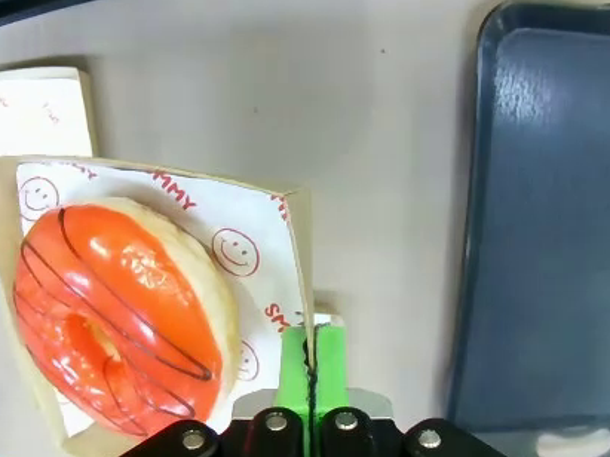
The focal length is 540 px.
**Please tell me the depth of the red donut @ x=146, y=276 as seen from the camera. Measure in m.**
0.156 m

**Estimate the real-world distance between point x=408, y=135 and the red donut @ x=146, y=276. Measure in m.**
0.255 m

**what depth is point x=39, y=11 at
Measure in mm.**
341 mm

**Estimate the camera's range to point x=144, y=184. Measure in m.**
0.163 m

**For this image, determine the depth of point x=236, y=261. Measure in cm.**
16.5 cm

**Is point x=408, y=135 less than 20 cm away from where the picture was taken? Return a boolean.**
false

